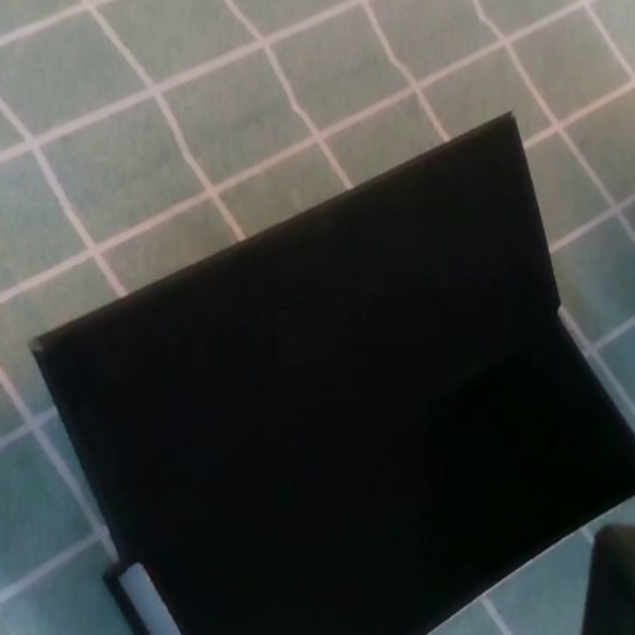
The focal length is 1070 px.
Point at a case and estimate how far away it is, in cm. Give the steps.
Pixel: (333, 473)
Endpoints: (108, 570), (575, 347)
Size in the image = √((575 − 108)² + (570 − 347)²) = 518 px
Actual size ≈ 16.7 cm
Depth = focal length × actual size ÷ size in the image = 1070 × 16.7 ÷ 518 = 34.5 cm
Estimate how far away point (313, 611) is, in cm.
30.3
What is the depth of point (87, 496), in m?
0.325
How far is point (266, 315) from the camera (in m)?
0.297
